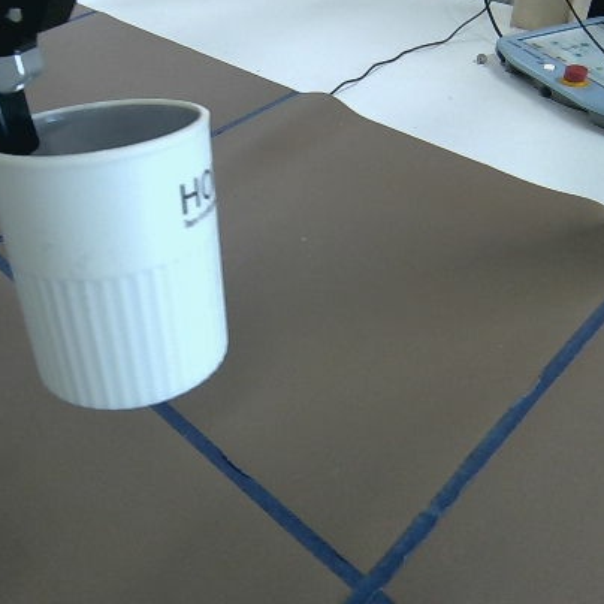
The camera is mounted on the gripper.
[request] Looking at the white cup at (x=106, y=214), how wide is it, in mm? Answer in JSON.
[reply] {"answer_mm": 75}
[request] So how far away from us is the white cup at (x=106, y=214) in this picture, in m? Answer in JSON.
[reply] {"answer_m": 0.227}
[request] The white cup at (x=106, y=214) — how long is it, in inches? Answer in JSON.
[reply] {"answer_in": 4.7}
